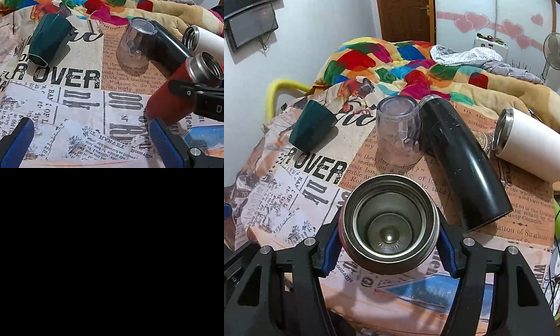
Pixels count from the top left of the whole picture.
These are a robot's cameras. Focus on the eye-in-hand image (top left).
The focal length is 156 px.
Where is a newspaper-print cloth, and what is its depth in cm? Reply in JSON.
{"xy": [66, 91], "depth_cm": 25.7}
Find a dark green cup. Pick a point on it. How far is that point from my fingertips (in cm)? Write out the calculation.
Where the fingertips would meet: pixel (91, 117), depth ≈ 13.1 cm
Dark green cup: pixel (51, 40), depth ≈ 26.1 cm
Ahead = object depth − fingertip depth = 26.1 − 13.1 = 13.0 cm
Right of the fingertips ≈ -7.1 cm
Down from the fingertips ≈ -9.8 cm
Distance = √(ahead² + right² + down²) = √(13.0² + (-7.1)² + (-9.8)²) = 17.8 cm
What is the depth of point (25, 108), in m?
0.228
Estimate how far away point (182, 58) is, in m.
0.263
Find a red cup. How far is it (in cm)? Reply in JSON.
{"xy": [166, 106], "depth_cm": 18.3}
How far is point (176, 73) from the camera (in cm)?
17.3
